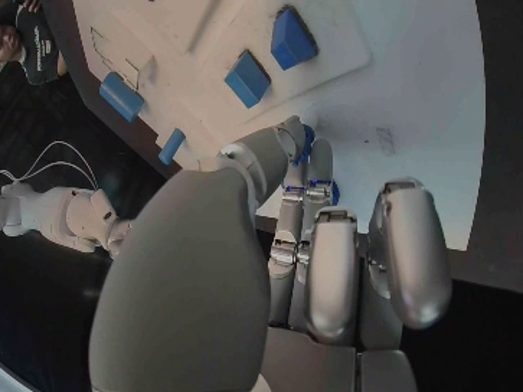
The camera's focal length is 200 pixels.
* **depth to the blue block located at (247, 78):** 101 mm
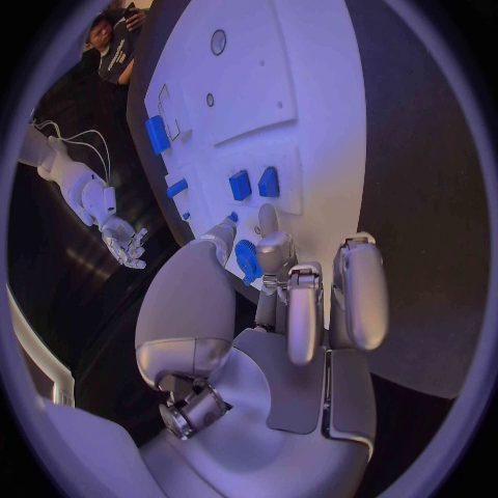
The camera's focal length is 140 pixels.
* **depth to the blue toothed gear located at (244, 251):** 217 mm
